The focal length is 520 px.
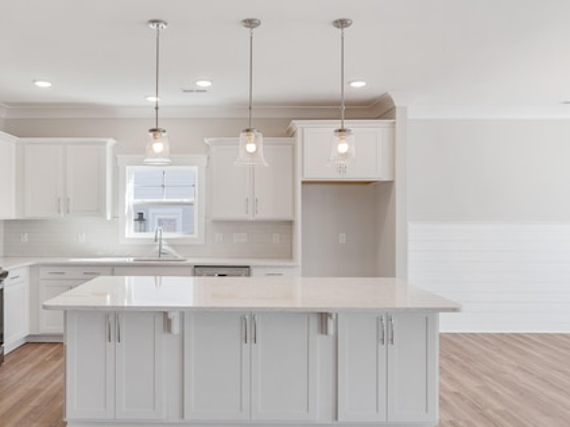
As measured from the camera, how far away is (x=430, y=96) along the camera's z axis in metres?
5.68

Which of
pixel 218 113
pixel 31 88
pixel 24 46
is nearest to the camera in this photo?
pixel 24 46

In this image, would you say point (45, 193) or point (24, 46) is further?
point (45, 193)

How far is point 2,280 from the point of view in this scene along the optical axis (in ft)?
14.8

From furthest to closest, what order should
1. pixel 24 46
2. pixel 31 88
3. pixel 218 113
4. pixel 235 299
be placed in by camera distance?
pixel 218 113, pixel 31 88, pixel 24 46, pixel 235 299

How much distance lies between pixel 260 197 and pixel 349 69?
1.77 meters

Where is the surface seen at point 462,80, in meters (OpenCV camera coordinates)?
(1.65, -1.24, 5.04)

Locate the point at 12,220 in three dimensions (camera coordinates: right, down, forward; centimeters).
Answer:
(-319, 8, 586)

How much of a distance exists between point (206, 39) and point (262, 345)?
2169 millimetres

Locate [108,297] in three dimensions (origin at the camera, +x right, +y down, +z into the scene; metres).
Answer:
(-1.06, 0.50, 3.03)

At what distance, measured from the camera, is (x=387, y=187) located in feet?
18.7

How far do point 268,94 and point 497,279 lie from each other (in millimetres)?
3497

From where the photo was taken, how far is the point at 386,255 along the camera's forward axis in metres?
5.69

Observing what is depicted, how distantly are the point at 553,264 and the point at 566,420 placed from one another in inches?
124

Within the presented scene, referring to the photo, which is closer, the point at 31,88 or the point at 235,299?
the point at 235,299

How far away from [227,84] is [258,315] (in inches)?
102

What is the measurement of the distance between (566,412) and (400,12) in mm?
2977

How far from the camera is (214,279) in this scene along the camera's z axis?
3894 mm

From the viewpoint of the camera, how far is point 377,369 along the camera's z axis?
127 inches

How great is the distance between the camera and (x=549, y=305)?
6.39 m

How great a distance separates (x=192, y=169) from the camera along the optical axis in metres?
6.05

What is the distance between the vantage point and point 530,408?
3.84 metres

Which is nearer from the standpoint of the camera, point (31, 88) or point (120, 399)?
point (120, 399)
